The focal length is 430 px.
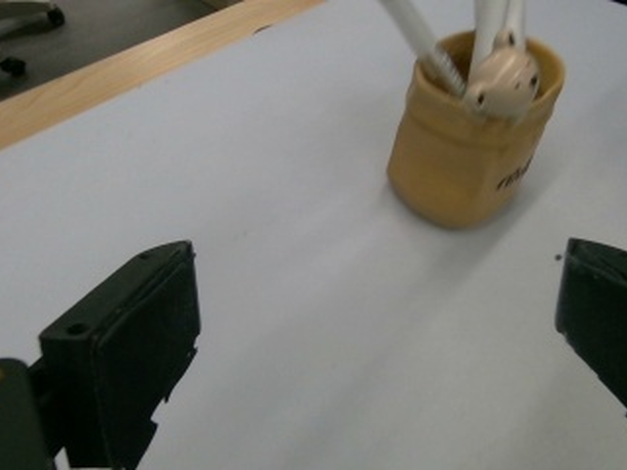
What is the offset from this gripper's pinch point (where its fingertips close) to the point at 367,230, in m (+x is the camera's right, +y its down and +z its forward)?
(0.016, -0.010, 0.130)

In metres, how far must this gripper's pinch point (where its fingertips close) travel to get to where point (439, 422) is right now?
0.106

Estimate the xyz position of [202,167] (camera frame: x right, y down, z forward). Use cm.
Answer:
(-7.2, -4.4, 28.0)

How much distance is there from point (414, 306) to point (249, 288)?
85 mm

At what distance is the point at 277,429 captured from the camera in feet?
0.596

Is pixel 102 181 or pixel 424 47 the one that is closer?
pixel 424 47

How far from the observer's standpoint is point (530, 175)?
0.866 feet

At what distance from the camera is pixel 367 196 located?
0.258 m

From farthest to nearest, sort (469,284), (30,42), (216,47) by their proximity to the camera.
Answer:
(30,42)
(216,47)
(469,284)

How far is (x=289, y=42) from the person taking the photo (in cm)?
37.2

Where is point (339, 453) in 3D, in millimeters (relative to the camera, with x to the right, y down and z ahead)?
(11, 90, 175)

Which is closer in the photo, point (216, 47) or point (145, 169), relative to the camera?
point (145, 169)

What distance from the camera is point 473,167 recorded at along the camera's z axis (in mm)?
203

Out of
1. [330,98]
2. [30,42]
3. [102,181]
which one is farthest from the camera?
[30,42]

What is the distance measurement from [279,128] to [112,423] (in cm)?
25.6

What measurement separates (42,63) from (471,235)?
1.731 meters

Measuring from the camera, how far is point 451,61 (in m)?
0.226

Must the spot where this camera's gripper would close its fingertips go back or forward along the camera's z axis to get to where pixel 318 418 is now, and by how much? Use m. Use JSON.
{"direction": "forward", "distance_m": 0.071}

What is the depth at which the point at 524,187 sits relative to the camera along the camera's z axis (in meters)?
0.258

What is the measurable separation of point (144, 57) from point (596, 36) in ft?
1.347

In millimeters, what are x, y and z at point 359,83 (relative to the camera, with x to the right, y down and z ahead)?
(36, -119, 331)

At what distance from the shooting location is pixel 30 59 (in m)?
1.521

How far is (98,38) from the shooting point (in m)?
1.591

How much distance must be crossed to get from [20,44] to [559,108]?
1.879m

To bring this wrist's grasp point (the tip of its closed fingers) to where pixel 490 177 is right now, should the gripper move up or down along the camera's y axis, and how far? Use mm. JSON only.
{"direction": "up", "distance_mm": 36}

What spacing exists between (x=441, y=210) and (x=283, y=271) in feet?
0.299

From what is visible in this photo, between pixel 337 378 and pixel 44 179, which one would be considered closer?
pixel 337 378
